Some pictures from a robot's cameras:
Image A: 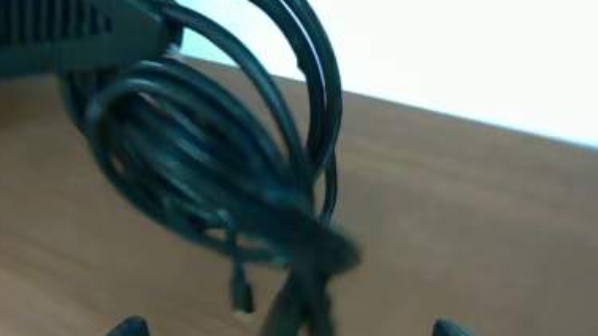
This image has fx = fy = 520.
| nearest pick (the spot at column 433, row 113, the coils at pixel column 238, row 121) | the coils at pixel column 238, row 121 |
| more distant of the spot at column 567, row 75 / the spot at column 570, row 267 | the spot at column 567, row 75 |
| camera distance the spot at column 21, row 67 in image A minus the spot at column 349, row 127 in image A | -51.5 cm |
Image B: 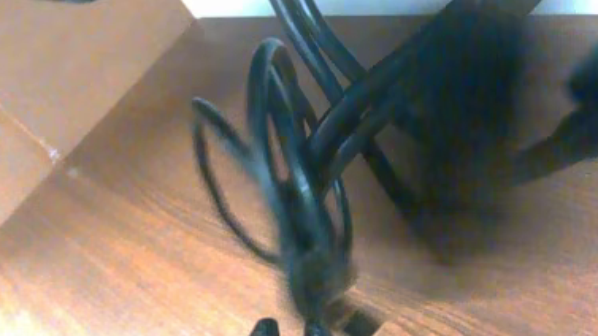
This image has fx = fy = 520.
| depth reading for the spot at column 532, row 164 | 48.6 cm |
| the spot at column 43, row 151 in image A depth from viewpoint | 68.9 cm |
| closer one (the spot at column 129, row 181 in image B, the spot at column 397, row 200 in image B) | the spot at column 397, row 200 in image B |
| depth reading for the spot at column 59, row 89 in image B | 93.9 cm |
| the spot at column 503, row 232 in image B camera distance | 45.6 cm |
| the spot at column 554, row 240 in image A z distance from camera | 51.7 cm |
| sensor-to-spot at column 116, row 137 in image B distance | 92.8 cm |
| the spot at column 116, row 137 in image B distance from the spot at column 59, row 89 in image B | 14.3 cm |
